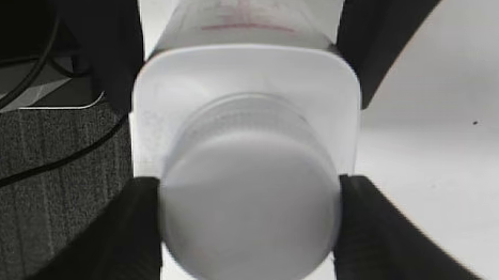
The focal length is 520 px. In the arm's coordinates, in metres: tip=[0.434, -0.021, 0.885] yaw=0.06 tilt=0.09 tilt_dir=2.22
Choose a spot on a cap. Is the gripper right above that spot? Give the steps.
Cap: pixel (250, 218)
Where the gripper would land: (250, 216)
Offset right in the picture ~ 0.000 m
Offset up in the picture ~ 0.005 m
Picture right, in the arm's axes = (cos(yaw), sin(yaw)) = (cos(0.06), sin(0.06)) = (0.998, 0.060)
Picture up, in the arm's axes = (-sin(yaw), cos(yaw)) = (-0.060, 0.998)
Move = offset right * picture right + offset up * picture up = 0.000 * (0.998, 0.060) + 0.005 * (-0.060, 0.998) = (0.000, 0.005) m
Goal = tip + move = (0.434, -0.021) + (0.000, 0.005) = (0.434, -0.016) m
Length of the move = sqrt(0.000**2 + 0.005**2) = 0.005 m
Lined up (within 0.02 m)? 0.005 < 0.02, so yes
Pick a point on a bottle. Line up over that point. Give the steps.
Bottle: pixel (248, 73)
Where the gripper would land: (250, 216)
Offset right in the picture ~ -0.001 m
Offset up in the picture ~ 0.030 m
Picture right, in the arm's axes = (cos(yaw), sin(yaw)) = (cos(0.06), sin(0.06)) = (0.998, 0.060)
Picture up, in the arm's axes = (-sin(yaw), cos(yaw)) = (-0.060, 0.998)
Move = offset right * picture right + offset up * picture up = -0.001 * (0.998, 0.060) + 0.030 * (-0.060, 0.998) = (-0.003, 0.030) m
Goal = tip + move = (0.434, -0.021) + (-0.003, 0.030) = (0.431, 0.009) m
Length of the move = sqrt((-0.003)**2 + 0.030**2) = 0.030 m
Lined up before moving (within 0.02 m)? 0.030 >= 0.02, so no
